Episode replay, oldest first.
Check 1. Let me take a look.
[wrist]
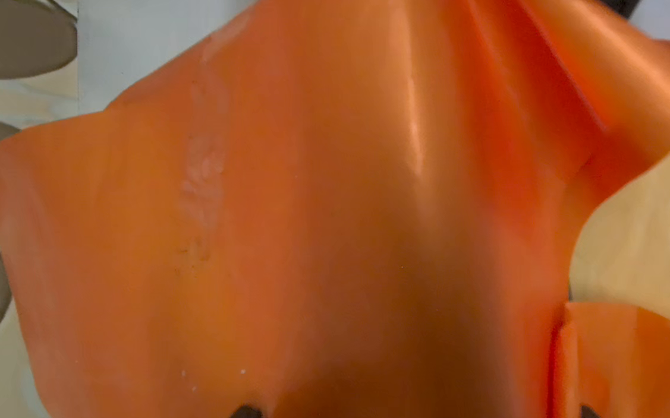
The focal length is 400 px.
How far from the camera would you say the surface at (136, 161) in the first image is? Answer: ~5.6 inches
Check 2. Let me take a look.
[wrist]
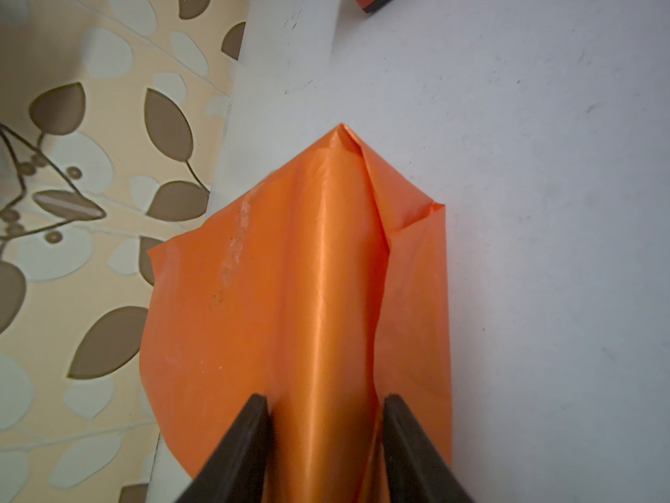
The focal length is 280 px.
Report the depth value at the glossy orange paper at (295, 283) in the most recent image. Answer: ~3.8 inches
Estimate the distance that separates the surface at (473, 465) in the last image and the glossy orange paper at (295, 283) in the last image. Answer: ~3.8 inches
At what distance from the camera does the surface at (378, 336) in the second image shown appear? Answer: ~4.1 inches
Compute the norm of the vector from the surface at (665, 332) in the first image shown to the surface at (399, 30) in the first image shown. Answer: ~4.2 inches
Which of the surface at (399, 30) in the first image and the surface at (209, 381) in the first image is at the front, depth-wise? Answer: The surface at (399, 30) in the first image
